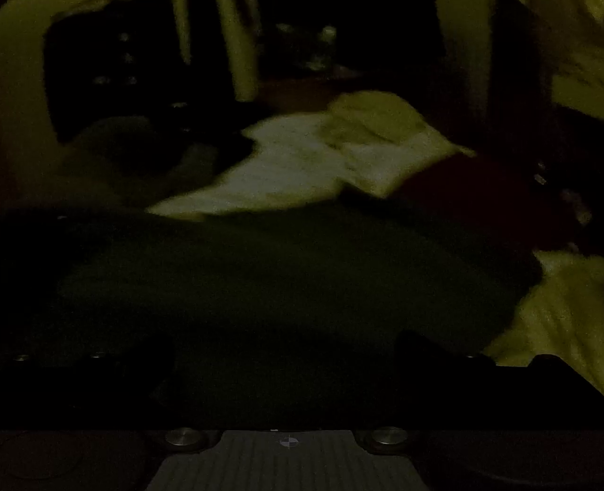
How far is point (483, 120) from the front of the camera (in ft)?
6.389

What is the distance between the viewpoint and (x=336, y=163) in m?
0.706

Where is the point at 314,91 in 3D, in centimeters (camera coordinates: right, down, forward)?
(7.2, -83.9, 179.1)

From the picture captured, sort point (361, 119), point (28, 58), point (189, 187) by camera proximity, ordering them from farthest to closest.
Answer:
point (28, 58) → point (361, 119) → point (189, 187)

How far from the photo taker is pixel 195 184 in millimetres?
660

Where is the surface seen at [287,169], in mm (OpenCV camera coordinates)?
(-29, -151, 683)

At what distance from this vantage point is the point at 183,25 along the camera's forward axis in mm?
1569

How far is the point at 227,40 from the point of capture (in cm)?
163.4

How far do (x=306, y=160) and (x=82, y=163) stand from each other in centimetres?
47.1

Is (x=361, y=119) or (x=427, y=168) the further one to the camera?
(x=361, y=119)

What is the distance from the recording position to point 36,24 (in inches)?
59.96

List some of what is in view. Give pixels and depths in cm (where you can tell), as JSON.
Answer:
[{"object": "large dark green garment", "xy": [273, 278]}, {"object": "pale bed sheet", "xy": [565, 306]}, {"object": "pale wall", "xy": [18, 70], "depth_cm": 163.9}, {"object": "crumpled white cloth", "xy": [320, 160], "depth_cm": 75.7}]

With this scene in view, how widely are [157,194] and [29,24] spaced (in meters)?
2.373

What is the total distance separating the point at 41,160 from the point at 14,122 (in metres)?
0.406

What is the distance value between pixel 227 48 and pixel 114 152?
135.9cm

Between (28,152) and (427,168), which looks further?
(28,152)

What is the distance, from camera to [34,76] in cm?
167.7

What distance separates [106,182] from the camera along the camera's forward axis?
0.562 m
